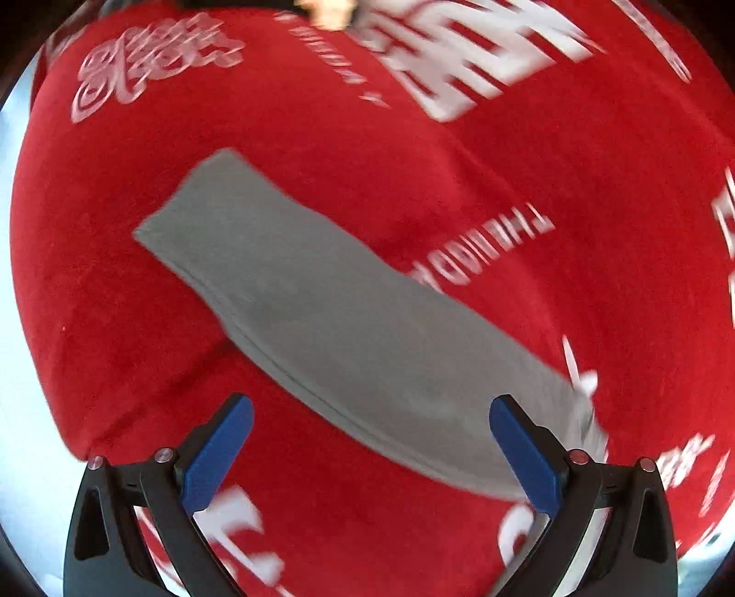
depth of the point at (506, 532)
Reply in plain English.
Seen from the camera, the point at (506, 532) lies at a depth of 15.2cm.
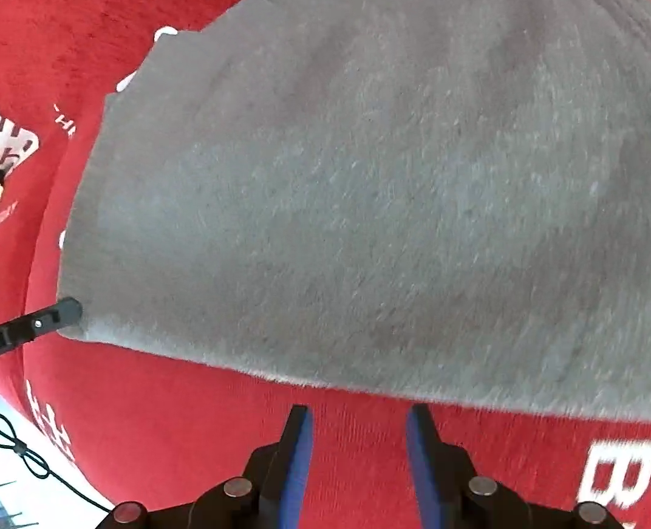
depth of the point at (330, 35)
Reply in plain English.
Seen from the camera, the point at (330, 35) lies at a depth of 20.7cm.
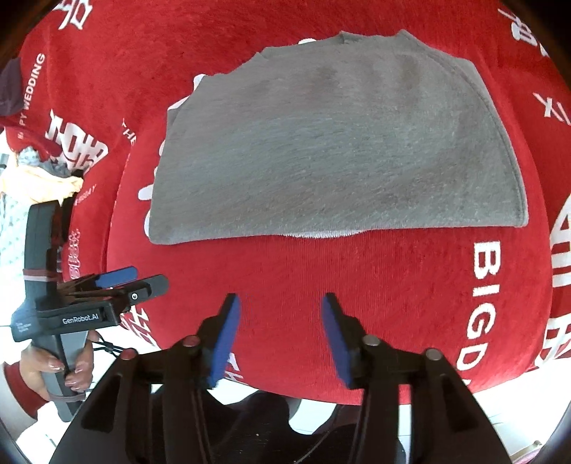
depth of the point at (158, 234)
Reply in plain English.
Seen from the camera, the point at (158, 234) lies at a depth of 24.8cm.
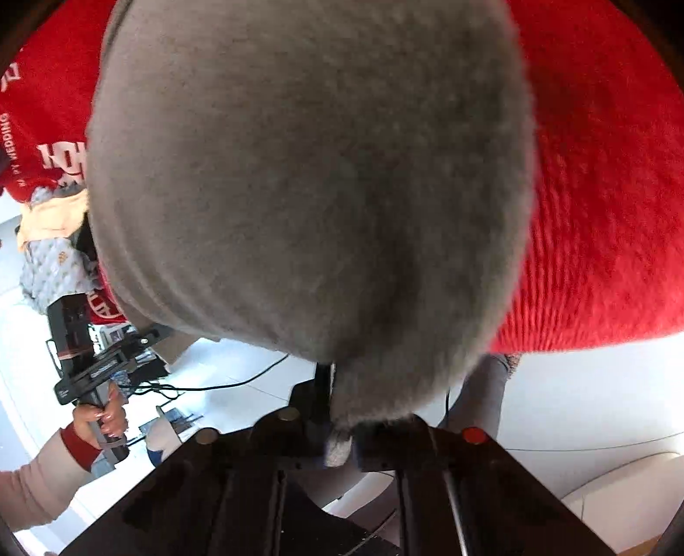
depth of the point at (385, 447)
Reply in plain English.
Seen from the camera, the point at (385, 447) lies at a depth of 6.9cm.
